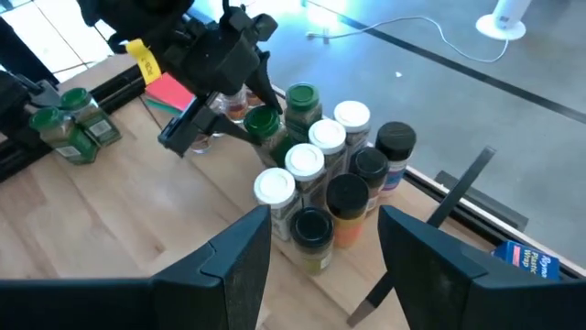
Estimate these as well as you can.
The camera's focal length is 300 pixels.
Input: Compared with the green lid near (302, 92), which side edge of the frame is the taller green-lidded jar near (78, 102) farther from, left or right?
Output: right
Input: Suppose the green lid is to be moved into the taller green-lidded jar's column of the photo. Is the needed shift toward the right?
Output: no
